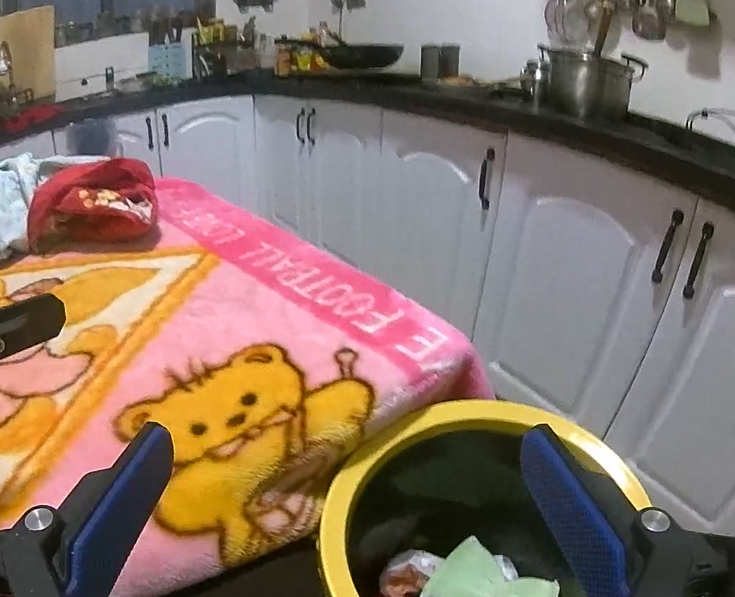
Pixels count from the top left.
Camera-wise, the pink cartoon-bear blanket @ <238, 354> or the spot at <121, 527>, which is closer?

The spot at <121, 527>.

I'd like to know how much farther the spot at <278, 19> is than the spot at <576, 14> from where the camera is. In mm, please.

Approximately 974 mm.

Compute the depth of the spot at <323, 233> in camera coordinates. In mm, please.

Approximately 1464 mm.

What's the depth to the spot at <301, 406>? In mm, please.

Approximately 309 mm.

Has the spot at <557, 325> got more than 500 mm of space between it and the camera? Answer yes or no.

Yes.

